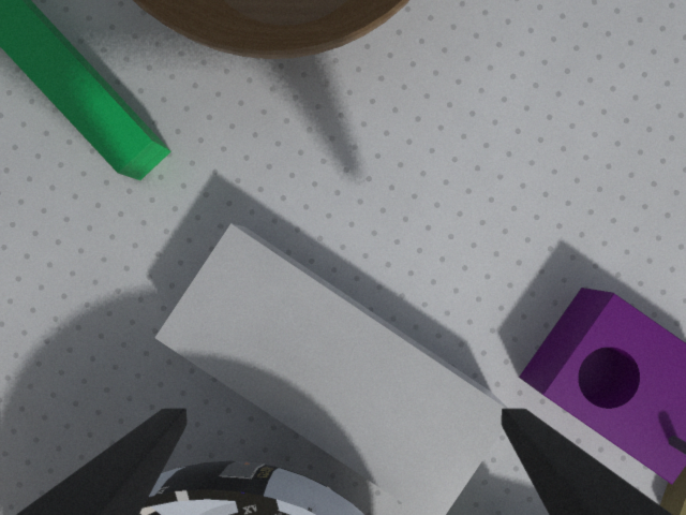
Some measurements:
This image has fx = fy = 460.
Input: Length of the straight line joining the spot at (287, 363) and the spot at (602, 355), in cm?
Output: about 14.3 cm
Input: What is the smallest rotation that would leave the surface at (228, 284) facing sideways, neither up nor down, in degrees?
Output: about 90°
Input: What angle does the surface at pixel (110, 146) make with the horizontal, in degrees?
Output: about 0°
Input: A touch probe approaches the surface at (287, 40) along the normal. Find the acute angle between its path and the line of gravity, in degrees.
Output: about 47°
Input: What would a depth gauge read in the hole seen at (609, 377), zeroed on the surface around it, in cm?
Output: about 1.8 cm
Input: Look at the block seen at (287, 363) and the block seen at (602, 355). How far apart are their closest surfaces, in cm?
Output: about 1.4 cm
